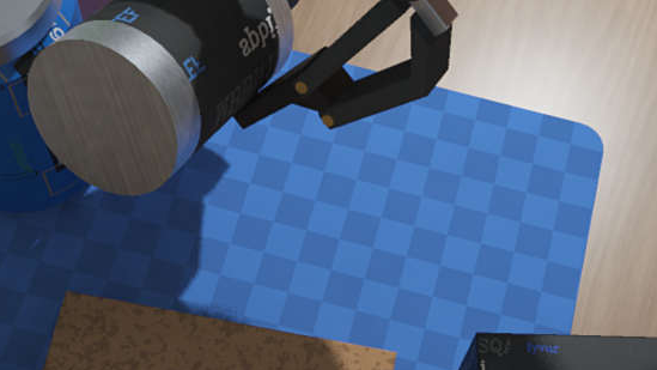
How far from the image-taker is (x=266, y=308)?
19.80 inches

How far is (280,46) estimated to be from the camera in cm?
44.0

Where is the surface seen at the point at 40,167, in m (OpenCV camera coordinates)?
(-0.117, -0.007, 0.480)

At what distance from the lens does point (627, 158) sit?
1.787 ft

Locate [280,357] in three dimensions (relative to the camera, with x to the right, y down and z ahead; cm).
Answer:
(-1.9, 6.9, 46.7)

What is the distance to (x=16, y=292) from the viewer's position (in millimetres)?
501

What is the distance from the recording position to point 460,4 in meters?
0.58

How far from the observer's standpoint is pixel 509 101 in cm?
55.5

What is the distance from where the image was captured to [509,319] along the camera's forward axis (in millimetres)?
506

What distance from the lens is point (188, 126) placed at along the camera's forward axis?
15.32 inches

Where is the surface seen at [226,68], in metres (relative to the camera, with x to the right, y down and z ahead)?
(-0.035, -0.040, 0.407)

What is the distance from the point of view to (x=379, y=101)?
403 millimetres
